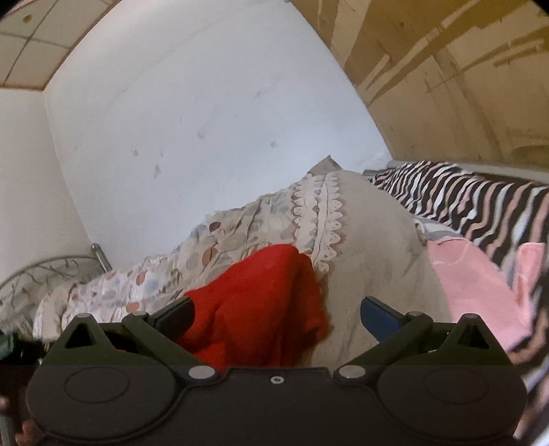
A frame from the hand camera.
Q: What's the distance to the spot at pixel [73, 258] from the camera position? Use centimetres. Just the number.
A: 155
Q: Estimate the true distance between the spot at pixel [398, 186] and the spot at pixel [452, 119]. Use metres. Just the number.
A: 0.33
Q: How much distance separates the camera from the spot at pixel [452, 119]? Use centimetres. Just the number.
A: 59
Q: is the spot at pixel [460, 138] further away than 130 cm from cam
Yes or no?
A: No
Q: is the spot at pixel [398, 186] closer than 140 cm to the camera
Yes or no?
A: Yes
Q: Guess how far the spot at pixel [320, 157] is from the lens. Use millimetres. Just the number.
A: 1452
